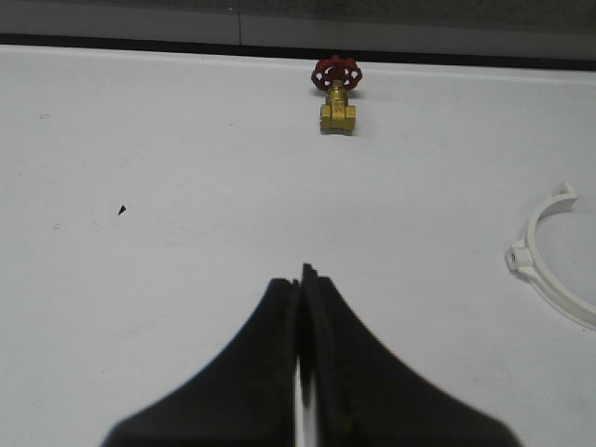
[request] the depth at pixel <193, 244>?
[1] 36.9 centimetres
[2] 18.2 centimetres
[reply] 1
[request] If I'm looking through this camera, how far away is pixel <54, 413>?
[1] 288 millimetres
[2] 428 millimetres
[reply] 1
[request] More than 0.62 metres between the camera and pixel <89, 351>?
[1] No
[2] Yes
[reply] 1
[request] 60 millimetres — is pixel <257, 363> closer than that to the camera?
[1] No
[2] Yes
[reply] 1
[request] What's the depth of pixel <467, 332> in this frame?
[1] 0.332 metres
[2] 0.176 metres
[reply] 1
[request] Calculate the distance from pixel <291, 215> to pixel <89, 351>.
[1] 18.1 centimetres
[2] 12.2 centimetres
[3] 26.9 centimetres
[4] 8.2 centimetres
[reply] 1
